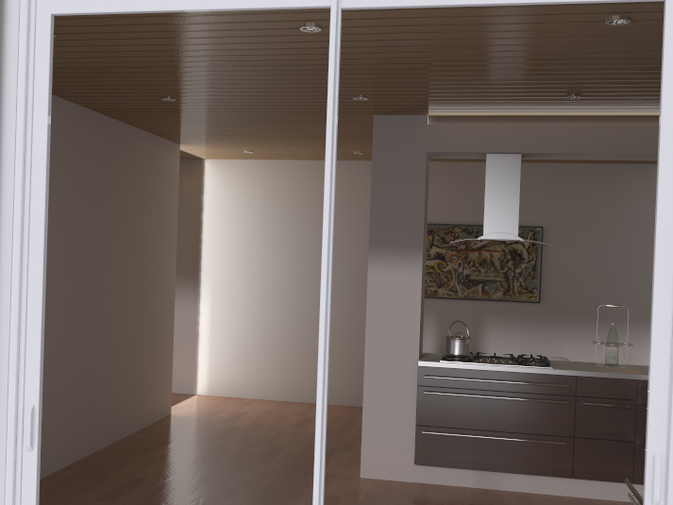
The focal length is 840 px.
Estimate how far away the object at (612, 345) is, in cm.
615.2
